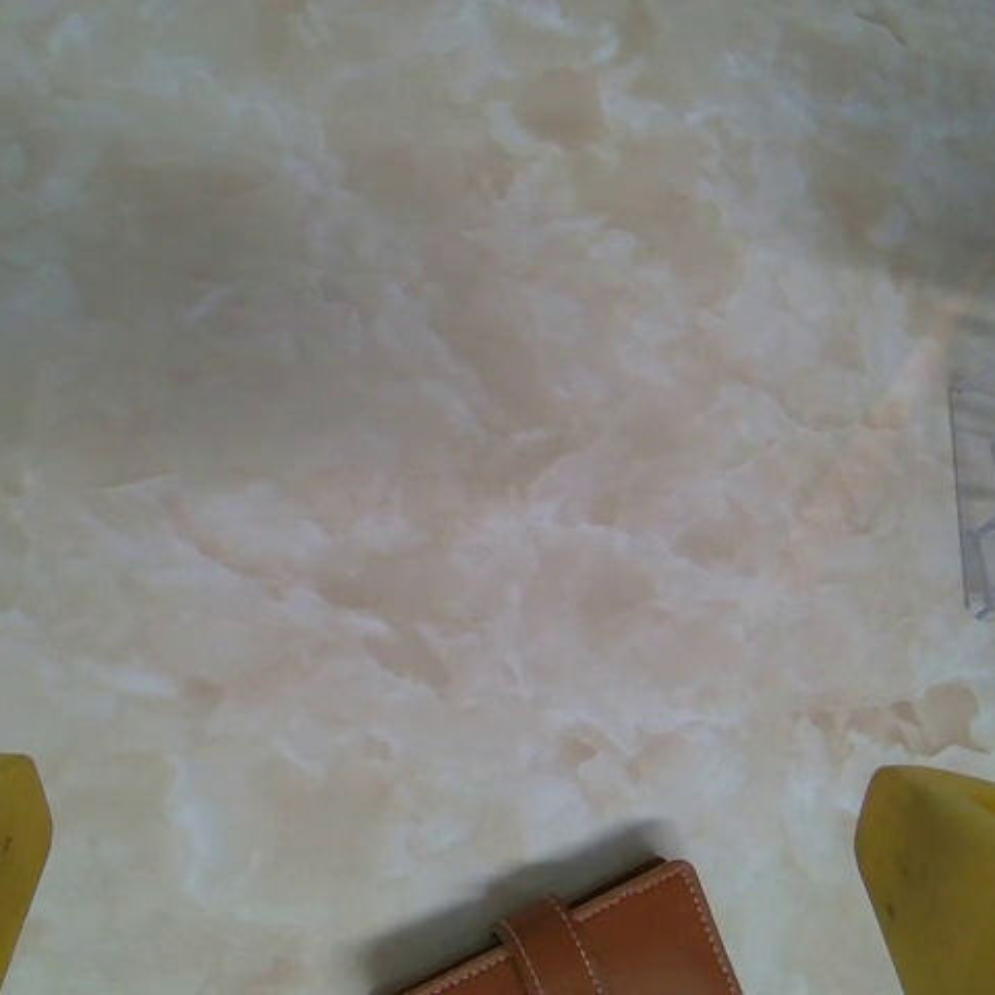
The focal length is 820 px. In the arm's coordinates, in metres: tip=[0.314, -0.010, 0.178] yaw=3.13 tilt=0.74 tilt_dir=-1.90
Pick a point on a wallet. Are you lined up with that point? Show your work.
Wallet: at (641, 937)
Spot straight below the gripper: (301, 738)
Gap right in the picture ≈ 0.103 m
Gap up in the picture ≈ -0.059 m
Picture right, in the arm's axes = (cos(yaw), sin(yaw)) = (cos(3.13), sin(3.13)) = (-1.000, 0.012)
Picture up, in the arm's axes = (-sin(yaw), cos(yaw)) = (-0.012, -1.000)
Move = gap right * picture right + gap up * picture up = 0.103 * (-1.000, 0.012) + (-0.059) * (-0.012, -1.000) = (-0.102, 0.060) m
Goal = tip + move = (0.314, -0.010) + (-0.102, 0.060) = (0.212, 0.050) m
Length of the move = sqrt((-0.102)^2 + 0.060^2) = 0.118 m
Lined up (within 0.02 m)? 0.118 >= 0.02, so no
